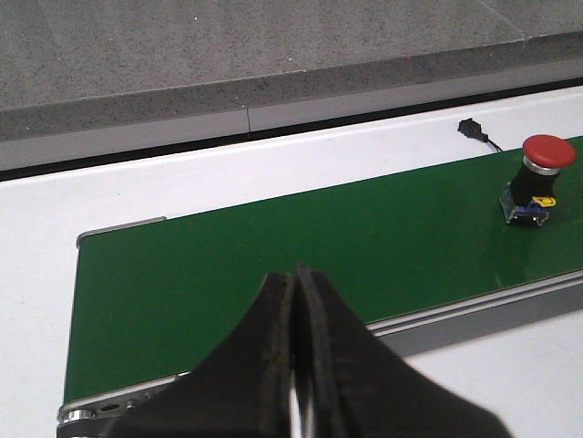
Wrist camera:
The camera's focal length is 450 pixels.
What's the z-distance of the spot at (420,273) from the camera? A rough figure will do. about 36 centimeters
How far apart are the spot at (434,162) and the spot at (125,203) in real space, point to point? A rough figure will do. about 38 centimeters
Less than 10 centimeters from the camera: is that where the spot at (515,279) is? no
